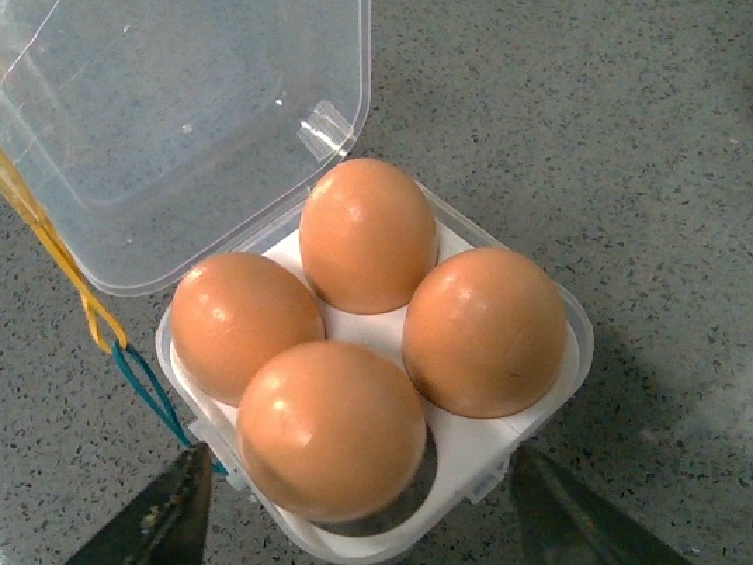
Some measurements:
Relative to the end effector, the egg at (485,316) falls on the right.
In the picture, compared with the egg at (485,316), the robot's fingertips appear lower.
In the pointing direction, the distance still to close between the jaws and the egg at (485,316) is 4.2 cm.
